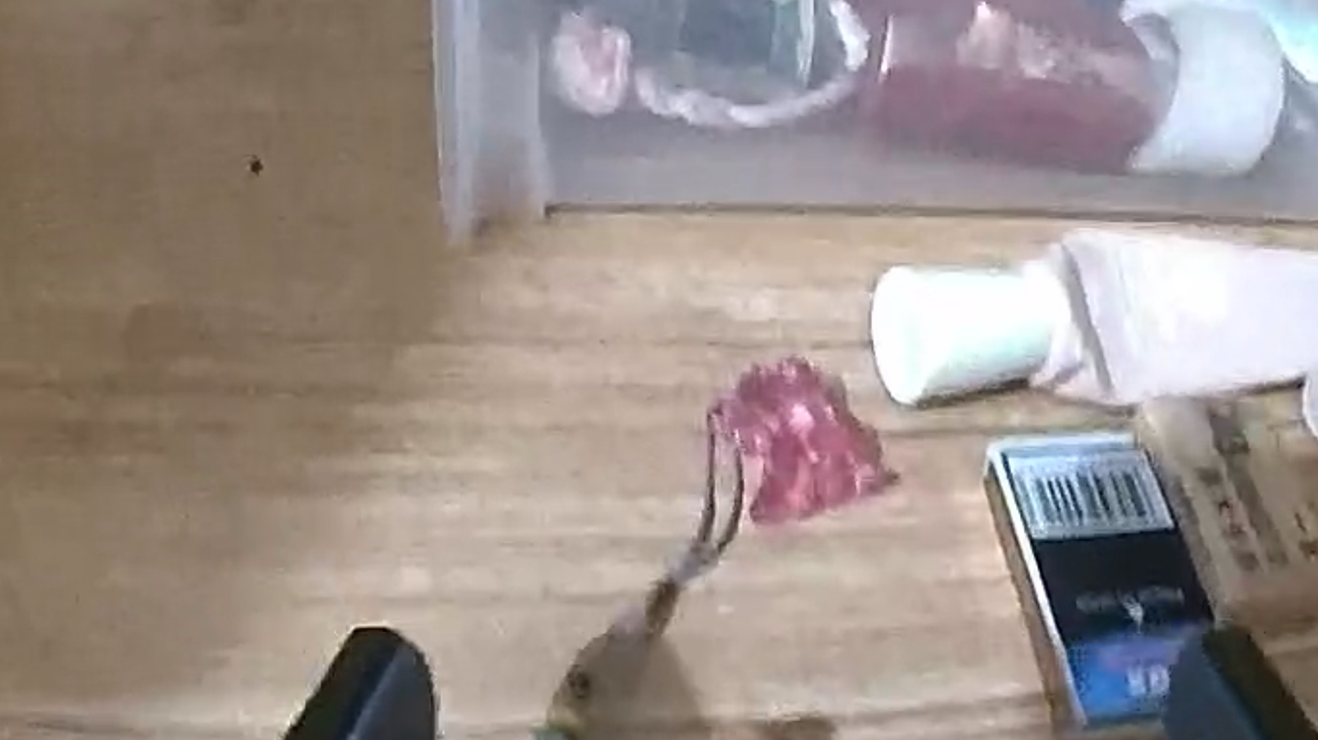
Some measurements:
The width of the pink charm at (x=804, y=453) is 0.019 metres.
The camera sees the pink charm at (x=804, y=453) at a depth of 0.180 metres.
